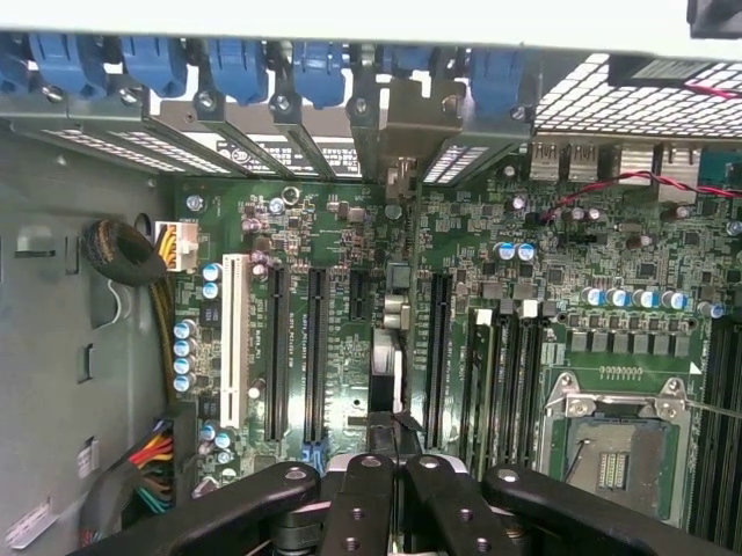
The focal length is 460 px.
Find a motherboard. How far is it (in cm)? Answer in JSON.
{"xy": [539, 342], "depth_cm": 22.7}
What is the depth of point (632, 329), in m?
0.23
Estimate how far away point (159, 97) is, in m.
0.12
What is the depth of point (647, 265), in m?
0.23
